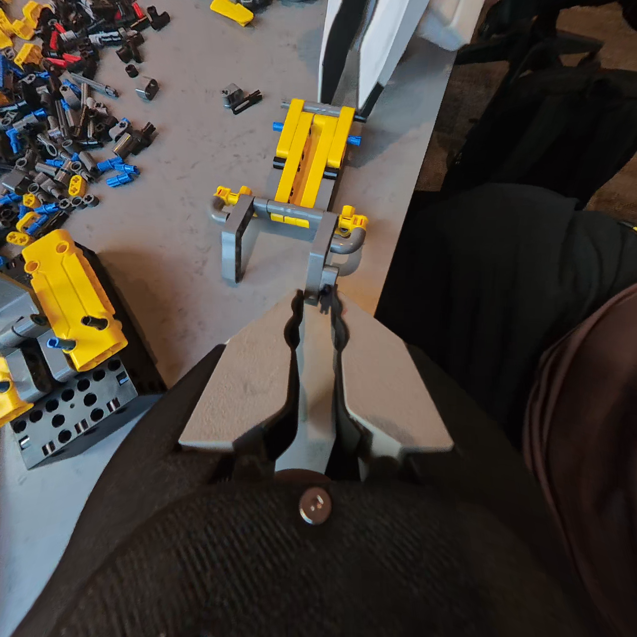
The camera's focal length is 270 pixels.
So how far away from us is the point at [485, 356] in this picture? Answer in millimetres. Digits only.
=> 249
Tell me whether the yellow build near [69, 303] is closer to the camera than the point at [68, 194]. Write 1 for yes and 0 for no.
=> 1
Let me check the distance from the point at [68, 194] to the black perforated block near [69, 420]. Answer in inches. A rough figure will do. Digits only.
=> 6
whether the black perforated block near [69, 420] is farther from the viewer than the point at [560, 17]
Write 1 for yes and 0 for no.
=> 0
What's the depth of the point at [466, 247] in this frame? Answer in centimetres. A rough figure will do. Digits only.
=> 26
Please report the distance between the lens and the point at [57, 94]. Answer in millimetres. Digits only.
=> 197
